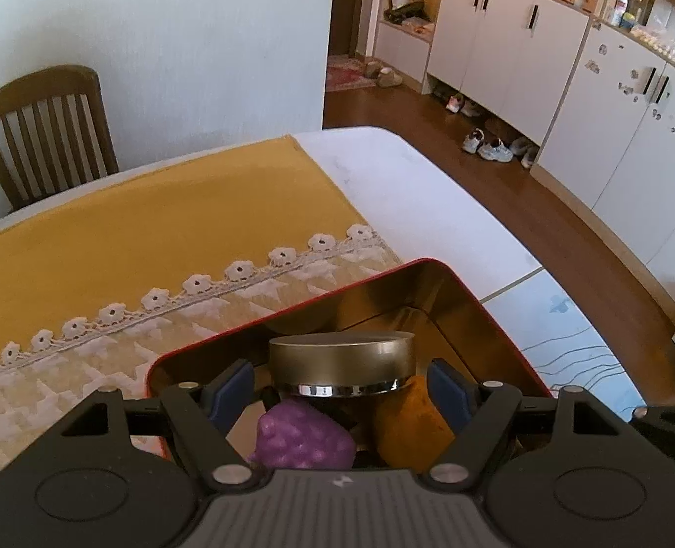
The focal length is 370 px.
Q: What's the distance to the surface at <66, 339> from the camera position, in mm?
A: Somewhere near 221 millimetres.
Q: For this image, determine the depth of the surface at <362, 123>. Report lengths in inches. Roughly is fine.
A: 78 inches or so.
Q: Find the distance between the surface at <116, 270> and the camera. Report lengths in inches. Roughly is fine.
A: Close to 10 inches.
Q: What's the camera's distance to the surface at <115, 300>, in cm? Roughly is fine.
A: Roughly 25 centimetres.
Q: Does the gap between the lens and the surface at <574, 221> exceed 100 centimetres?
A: yes
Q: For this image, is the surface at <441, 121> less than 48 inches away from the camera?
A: no
